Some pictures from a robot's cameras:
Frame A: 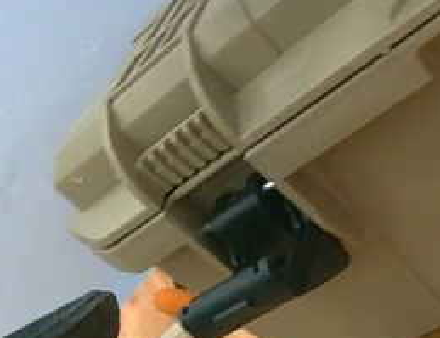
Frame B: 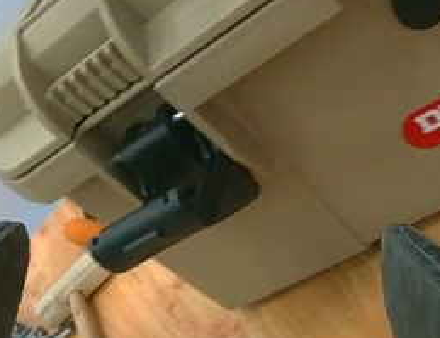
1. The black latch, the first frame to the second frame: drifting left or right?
Left.
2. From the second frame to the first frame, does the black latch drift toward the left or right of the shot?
Right.
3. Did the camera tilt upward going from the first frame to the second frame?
No.
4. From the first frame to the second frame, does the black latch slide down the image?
No.
